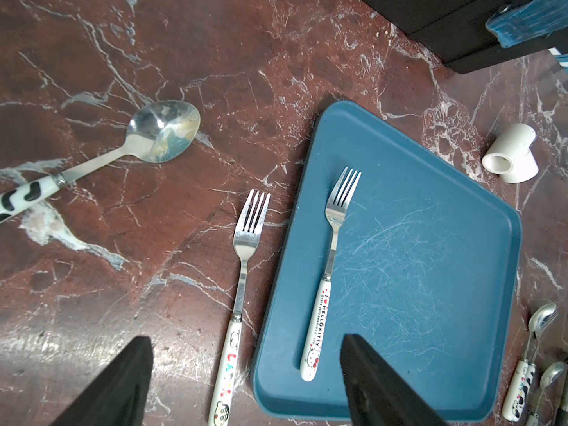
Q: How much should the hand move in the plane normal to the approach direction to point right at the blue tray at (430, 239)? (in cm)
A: 21.4cm right, 9.1cm down
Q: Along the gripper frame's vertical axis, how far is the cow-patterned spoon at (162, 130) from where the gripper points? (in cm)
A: 4.8cm up
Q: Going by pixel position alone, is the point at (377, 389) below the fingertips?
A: yes
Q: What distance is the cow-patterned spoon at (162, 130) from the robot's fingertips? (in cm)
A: 12.5cm
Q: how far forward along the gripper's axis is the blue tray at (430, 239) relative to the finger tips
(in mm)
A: 190mm
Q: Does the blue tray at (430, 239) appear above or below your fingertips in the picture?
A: above
